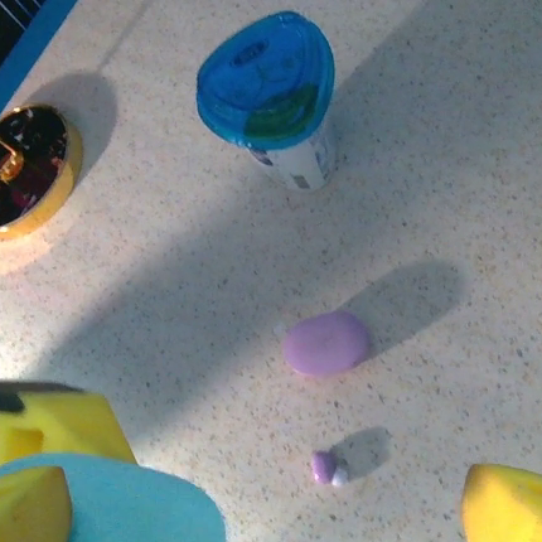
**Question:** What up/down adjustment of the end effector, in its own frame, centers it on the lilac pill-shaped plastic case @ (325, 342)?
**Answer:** down 3.8 inches

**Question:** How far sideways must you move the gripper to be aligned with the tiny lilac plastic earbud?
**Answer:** right 1.6 inches

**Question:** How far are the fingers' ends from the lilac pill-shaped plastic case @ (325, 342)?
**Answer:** approximately 9.7 inches

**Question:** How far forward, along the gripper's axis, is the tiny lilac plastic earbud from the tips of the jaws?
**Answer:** approximately 6.9 inches

